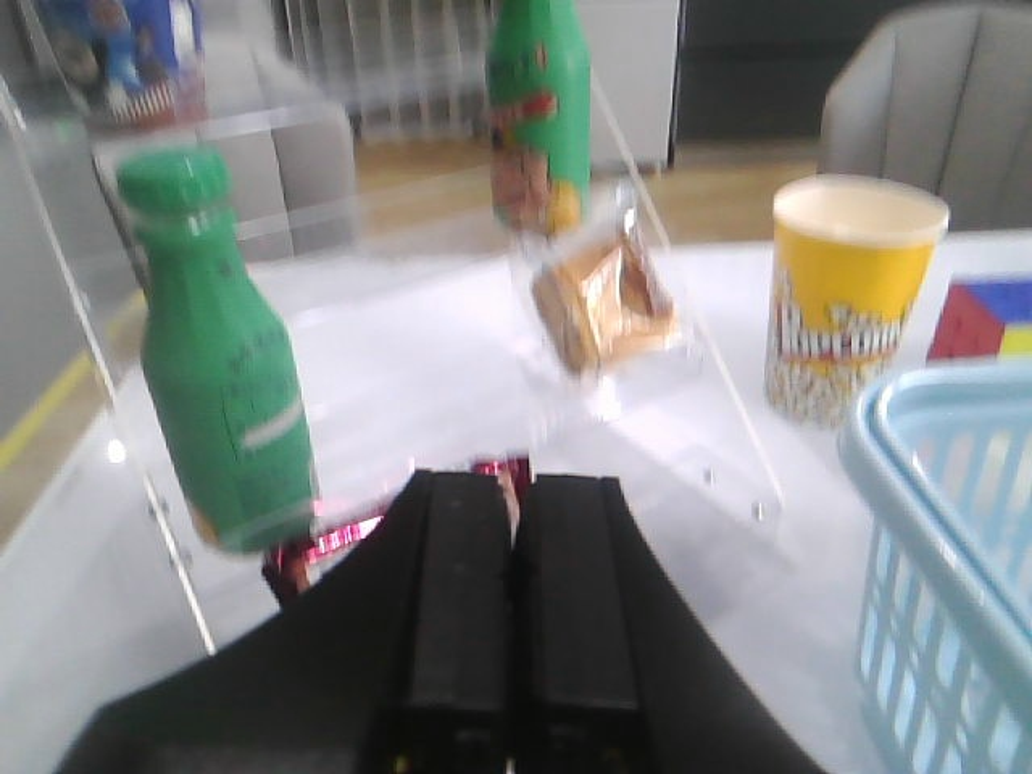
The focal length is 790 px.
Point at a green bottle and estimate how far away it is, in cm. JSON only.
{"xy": [220, 371], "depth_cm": 34.7}
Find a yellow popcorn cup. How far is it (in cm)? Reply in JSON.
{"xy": [855, 237], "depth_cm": 54.3}
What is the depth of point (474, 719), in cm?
7.1
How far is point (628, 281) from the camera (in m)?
0.483
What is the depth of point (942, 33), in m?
1.524
